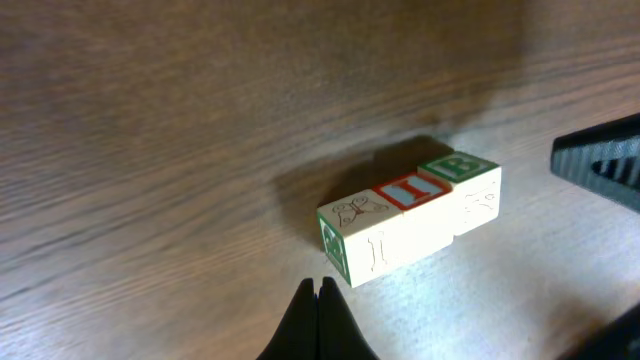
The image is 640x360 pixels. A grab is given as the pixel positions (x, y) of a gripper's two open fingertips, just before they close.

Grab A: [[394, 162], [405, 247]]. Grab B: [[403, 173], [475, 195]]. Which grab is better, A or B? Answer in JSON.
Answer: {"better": "A", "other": "finger_hits_object"}

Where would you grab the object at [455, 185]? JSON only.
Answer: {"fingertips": [[347, 289], [402, 136]]}

